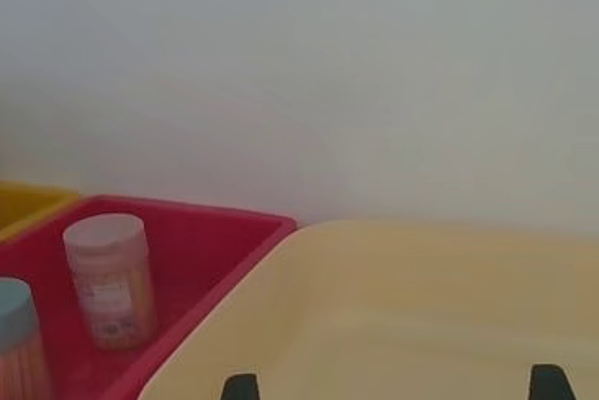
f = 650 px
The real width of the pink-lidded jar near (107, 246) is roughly five centimetres.
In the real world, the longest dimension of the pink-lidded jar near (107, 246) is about nine centimetres.
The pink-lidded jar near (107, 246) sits thirty-nine centimetres from the camera.
